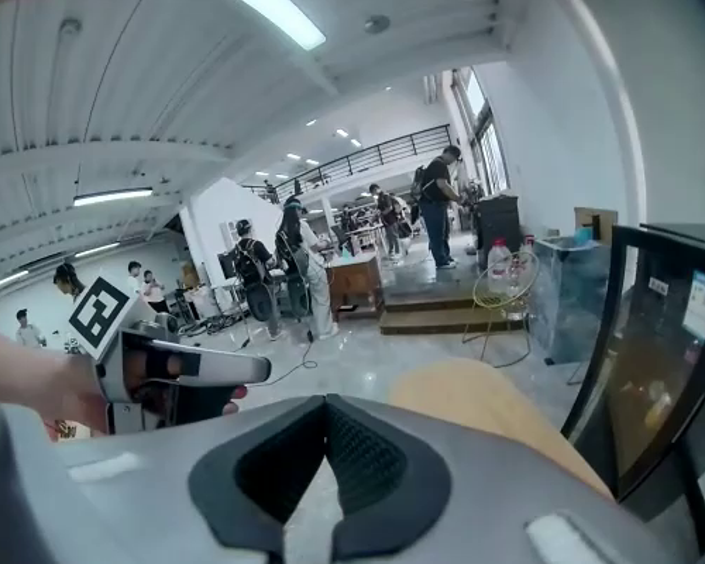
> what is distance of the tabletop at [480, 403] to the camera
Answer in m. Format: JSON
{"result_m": 0.688}
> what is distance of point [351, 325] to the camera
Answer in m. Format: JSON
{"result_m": 2.615}
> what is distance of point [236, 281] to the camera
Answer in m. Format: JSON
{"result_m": 3.399}
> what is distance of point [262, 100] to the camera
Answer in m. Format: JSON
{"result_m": 1.945}
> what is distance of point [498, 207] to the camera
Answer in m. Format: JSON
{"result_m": 2.261}
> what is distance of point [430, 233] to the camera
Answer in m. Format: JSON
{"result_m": 3.012}
